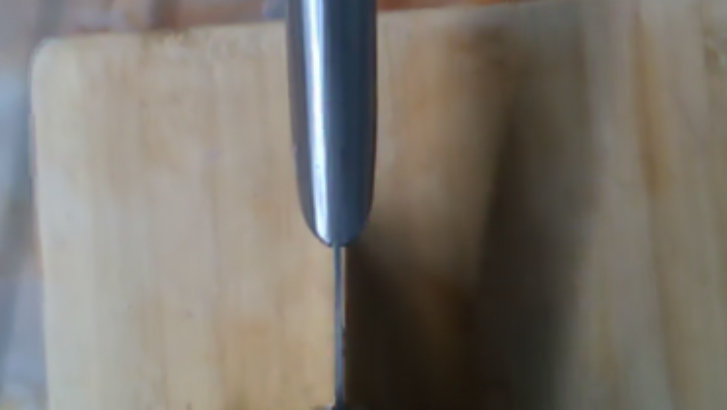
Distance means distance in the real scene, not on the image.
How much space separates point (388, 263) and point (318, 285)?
23 mm

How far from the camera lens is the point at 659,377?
27.6cm

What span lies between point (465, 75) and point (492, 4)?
0.025 meters

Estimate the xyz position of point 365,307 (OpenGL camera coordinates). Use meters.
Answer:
(0.001, -0.032, -0.281)

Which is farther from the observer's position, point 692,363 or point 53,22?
point 53,22

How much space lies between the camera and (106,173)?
284mm

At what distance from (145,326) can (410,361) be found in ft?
0.278

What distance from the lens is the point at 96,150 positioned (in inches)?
11.19

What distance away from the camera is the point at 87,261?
284 mm

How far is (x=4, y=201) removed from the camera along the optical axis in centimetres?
30.6

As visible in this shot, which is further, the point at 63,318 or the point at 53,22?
the point at 53,22

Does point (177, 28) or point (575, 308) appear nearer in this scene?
point (575, 308)

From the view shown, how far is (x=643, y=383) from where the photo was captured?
0.277 m

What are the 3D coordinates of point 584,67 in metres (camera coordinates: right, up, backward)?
(0.070, 0.043, -0.279)

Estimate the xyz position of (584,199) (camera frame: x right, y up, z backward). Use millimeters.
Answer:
(69, 2, -278)

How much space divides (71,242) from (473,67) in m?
0.140

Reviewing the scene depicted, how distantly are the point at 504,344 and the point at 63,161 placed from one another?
152mm

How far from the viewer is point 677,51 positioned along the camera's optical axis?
277 mm

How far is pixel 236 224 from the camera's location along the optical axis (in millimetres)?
283

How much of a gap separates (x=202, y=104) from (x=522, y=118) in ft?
0.336

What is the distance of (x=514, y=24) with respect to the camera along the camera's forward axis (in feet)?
0.921
